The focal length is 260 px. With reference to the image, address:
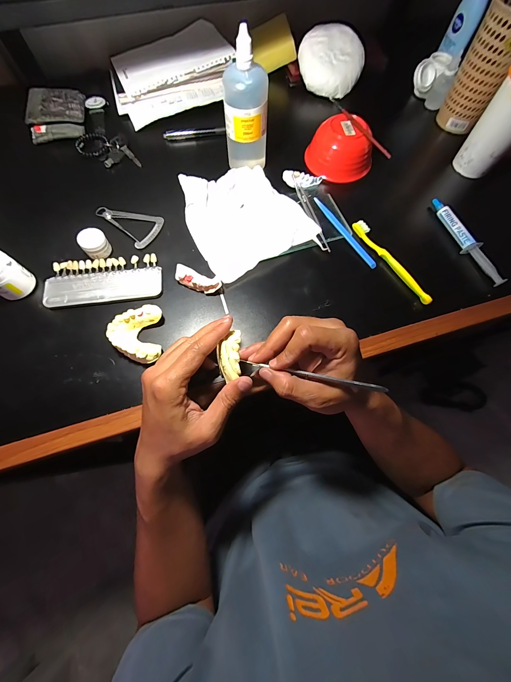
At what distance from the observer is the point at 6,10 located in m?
0.436

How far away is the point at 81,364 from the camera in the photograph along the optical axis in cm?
31.8

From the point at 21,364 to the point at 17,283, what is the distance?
0.102 metres

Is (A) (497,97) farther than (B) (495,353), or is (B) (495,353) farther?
(B) (495,353)

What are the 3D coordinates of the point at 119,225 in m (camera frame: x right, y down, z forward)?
(-0.199, -0.170, 0.387)

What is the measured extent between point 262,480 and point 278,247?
352 millimetres

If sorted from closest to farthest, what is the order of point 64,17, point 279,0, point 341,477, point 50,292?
point 50,292 < point 341,477 < point 64,17 < point 279,0

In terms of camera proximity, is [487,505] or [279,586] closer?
[279,586]

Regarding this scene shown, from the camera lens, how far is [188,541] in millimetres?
297

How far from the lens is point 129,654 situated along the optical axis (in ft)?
0.908

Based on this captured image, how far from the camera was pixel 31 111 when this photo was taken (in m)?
0.436

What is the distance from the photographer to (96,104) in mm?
477

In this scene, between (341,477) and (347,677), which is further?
(341,477)

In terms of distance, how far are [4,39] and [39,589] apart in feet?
4.696

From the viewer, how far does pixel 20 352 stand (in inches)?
12.76

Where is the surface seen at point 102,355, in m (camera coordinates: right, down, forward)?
(-0.186, 0.018, 0.320)

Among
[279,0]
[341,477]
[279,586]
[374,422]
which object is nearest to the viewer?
[279,586]

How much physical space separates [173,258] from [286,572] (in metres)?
0.385

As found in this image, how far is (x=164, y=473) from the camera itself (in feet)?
0.823

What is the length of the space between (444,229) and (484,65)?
244 mm

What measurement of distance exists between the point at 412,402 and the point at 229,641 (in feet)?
3.647

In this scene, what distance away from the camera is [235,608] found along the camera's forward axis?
0.275 m

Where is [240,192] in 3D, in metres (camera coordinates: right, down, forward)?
(-0.023, -0.224, 0.399)
